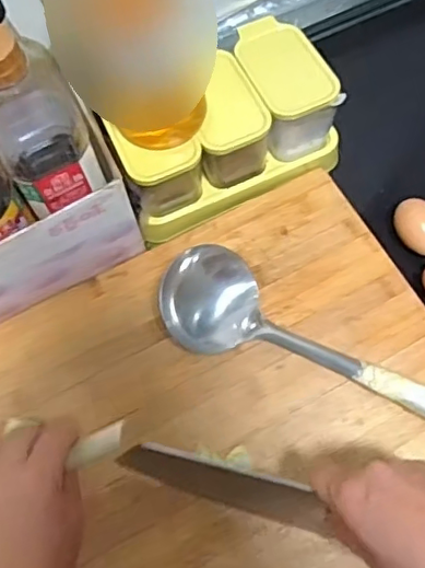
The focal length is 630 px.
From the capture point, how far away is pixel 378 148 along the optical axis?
683 mm

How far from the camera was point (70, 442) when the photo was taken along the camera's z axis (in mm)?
430

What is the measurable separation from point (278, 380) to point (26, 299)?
22.9cm

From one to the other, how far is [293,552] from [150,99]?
351 mm

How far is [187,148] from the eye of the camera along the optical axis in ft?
1.778

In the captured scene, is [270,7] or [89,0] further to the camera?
[270,7]

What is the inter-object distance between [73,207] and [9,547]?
0.767ft

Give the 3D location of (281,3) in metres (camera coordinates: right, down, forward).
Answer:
(0.074, -0.299, 0.652)

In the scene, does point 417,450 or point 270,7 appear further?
point 270,7

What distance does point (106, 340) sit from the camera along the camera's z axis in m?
0.568

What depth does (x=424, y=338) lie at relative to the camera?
0.549m

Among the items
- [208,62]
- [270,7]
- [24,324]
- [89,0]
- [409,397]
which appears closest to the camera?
[89,0]

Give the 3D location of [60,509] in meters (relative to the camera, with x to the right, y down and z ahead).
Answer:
(-0.093, 0.138, 0.402)

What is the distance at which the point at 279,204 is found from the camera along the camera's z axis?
603 millimetres

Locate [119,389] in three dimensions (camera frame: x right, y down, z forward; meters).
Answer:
(-0.081, 0.090, 0.558)

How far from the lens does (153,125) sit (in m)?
0.453

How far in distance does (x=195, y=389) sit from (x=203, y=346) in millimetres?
39

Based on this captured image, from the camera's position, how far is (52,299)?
0.572m

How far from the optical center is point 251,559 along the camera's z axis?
1.608ft

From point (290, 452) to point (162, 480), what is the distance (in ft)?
0.343

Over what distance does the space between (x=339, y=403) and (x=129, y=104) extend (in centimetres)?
29.4

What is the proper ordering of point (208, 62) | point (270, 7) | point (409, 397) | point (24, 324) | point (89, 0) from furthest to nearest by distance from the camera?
point (270, 7) > point (24, 324) > point (409, 397) > point (208, 62) > point (89, 0)

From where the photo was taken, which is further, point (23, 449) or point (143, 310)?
point (143, 310)
